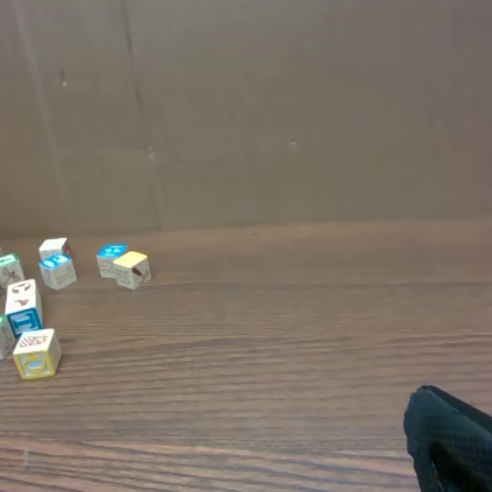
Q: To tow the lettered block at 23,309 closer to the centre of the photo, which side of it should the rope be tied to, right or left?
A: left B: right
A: B
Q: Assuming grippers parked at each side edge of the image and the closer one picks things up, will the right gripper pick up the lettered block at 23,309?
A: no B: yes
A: A
